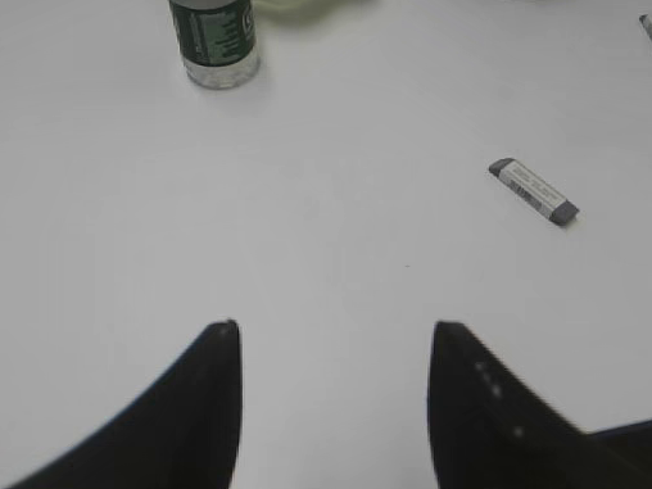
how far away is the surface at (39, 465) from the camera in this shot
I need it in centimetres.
Roughly 33.5 cm.

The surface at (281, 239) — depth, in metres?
0.409 m or so.

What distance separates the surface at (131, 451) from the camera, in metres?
That's 0.078 m.

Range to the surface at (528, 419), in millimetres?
It's 86 mm away.

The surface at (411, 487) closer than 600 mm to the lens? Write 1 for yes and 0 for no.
1

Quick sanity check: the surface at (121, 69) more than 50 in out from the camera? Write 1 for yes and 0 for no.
0

